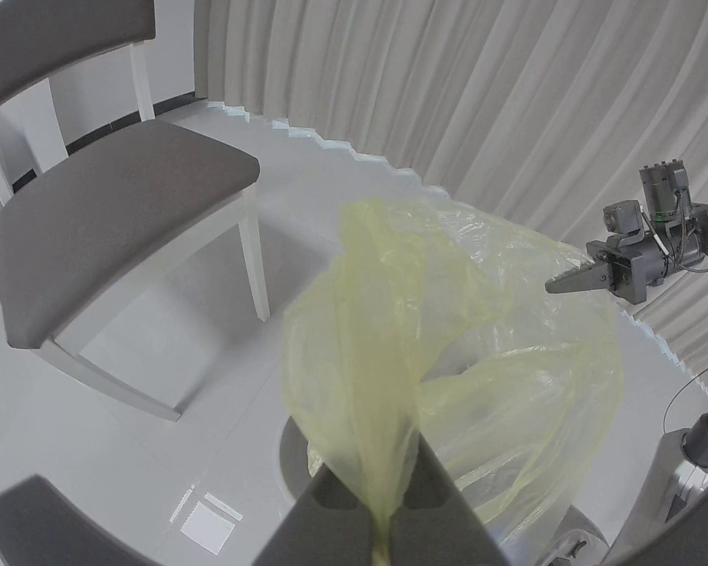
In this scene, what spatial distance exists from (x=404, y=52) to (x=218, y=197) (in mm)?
1198

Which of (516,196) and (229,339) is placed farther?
(516,196)

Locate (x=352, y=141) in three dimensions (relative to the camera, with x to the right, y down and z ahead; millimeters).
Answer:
(-16, -804, 1318)

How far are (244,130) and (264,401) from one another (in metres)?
1.49

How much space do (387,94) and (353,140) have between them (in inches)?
12.80

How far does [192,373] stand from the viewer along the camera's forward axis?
0.53 m

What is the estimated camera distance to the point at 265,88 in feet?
4.03

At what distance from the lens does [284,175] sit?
42.58 inches

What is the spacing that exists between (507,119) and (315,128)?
3.467ft

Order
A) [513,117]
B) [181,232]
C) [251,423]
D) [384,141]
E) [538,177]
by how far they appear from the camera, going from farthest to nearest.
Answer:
1. [384,141]
2. [538,177]
3. [513,117]
4. [251,423]
5. [181,232]

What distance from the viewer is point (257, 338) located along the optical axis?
2.055ft

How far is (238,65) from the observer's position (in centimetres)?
119.4

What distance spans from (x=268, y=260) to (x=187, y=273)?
0.26 meters

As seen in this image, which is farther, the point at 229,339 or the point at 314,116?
the point at 314,116

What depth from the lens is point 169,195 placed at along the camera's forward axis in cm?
25.5

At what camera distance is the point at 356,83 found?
3.571 ft

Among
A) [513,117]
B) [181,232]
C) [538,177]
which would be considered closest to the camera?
[181,232]

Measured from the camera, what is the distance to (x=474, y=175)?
3.622ft

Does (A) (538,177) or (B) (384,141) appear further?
(B) (384,141)

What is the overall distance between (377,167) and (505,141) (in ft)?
2.21

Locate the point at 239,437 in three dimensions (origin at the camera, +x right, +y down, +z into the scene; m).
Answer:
(-0.258, 0.339, 0.479)

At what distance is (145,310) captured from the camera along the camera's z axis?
0.59 m

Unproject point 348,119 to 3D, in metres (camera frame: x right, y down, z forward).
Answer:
(-0.041, -0.911, 1.251)
